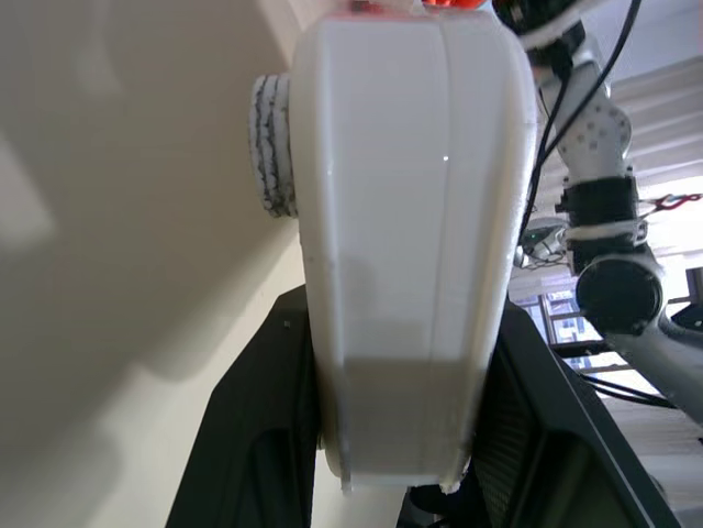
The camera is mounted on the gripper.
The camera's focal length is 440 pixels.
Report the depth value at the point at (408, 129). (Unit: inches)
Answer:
Roughly 2.2 in.
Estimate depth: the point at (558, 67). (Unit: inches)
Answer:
Roughly 13.4 in from the viewpoint.
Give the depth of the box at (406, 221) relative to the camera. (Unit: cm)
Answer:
Looks like 5.8 cm.
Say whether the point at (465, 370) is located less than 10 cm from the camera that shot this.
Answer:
Yes
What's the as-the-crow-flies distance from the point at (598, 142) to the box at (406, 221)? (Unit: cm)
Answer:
Around 36.6 cm, point to point.
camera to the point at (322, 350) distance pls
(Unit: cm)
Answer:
Somewhere near 6.5 cm.
